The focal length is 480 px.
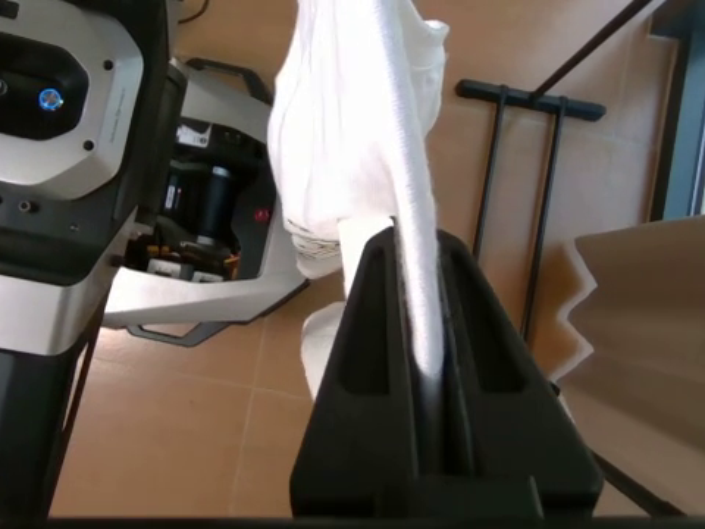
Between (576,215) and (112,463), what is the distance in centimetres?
138.4

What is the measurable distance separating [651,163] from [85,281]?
1.371m

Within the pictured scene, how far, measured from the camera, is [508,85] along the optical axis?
122.4cm

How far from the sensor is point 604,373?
42.13 inches

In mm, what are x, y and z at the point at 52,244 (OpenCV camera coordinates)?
(-220, -15, 358)

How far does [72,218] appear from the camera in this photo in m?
0.364

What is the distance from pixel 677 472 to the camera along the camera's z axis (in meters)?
0.727

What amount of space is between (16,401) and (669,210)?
1358 millimetres

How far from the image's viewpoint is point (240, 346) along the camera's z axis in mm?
1254

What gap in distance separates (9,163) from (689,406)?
98.0 centimetres

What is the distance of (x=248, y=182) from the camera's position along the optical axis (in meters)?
0.987

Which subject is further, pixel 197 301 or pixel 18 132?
pixel 197 301

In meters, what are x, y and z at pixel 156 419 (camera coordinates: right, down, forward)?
(-0.508, 0.403, 1.259)

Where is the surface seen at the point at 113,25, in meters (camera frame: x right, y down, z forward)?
(-0.173, -0.174, 0.351)

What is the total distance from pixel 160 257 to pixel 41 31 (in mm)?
732

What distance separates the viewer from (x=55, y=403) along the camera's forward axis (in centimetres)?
33.1

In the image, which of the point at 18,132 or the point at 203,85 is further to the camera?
the point at 203,85

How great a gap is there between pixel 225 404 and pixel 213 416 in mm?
44

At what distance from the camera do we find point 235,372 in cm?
125.8

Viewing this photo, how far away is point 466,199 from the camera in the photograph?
4.065 ft
